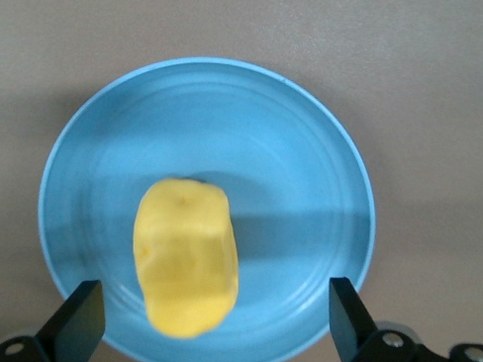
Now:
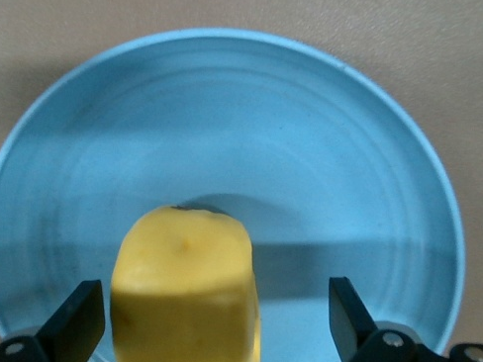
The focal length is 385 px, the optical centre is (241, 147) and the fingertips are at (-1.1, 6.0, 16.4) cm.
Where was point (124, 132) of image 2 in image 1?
[138, 129]
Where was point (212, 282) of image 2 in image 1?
[201, 223]
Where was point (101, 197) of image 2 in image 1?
[122, 177]
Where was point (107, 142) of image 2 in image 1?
[126, 138]
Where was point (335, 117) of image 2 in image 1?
[285, 114]
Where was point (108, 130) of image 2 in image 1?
[126, 128]
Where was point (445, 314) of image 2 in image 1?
[366, 253]
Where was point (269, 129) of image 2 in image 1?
[240, 124]
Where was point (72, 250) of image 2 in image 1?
[102, 218]
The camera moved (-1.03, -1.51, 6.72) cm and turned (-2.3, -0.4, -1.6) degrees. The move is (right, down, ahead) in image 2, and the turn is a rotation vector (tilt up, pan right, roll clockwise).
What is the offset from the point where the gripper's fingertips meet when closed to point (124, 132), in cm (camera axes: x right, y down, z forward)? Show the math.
Match in image 1: (138, 129)
Lens distortion: small
With the camera's turn undone = (138, 129) rotated by (2.3, 0.4, 1.6) degrees = (141, 111)
Disparity in y = 111 - 132 = -21 px
Pixels from centre = 111 - 147 = -36 px
Depth = (focal length × move down - pixels from centre × move ahead) / disparity = (385 × (-1.51) - (-36) × 6.72) / (-21) = (-581.35 - (-241.92)) / (-21) = -339.43 / (-21) = 16.2 cm
Right of the camera = (x - centre x) × depth / focal length = (124 - 241) × 16.2 / 385 = -4.9 cm
Down from the camera = (y - centre y) × depth / focal length = (132 - 147) × 16.2 / 385 = -0.6 cm
From the fingertips = (right, down, depth) - fingertips = (-4.9, -0.6, 16.2) - (-1.1, 6.0, 16.4) = (-3.8, -6.6, -0.2) cm
Between the fingers? no
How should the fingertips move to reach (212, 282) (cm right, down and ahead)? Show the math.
Match in image 1: (201, 223)
Lens distortion: small
With the camera's turn undone = (201, 223) rotated by (2.3, 0.4, 1.6) degrees = (202, 206)
Disparity in y = 206 - 282 = -76 px
Pixels from centre = 206 - 147 = 59 px
Depth = (focal length × move down - pixels from centre × move ahead) / disparity = (385 × (-1.51) - 59 × 6.72) / (-76) = (-581.35 - 396.48) / (-76) = -977.83 / (-76) = 12.9 cm
Right of the camera = (x - centre x) × depth / focal length = (212 - 241) × 12.9 / 385 = -1.0 cm
Down from the camera = (y - centre y) × depth / focal length = (282 - 147) × 12.9 / 385 = 4.5 cm
From the fingertips = (right, down, depth) - fingertips = (-1.0, 4.5, 12.9) - (-1.1, 6.0, 16.4) = (0.1, -1.5, -3.5) cm
Between the fingers? no
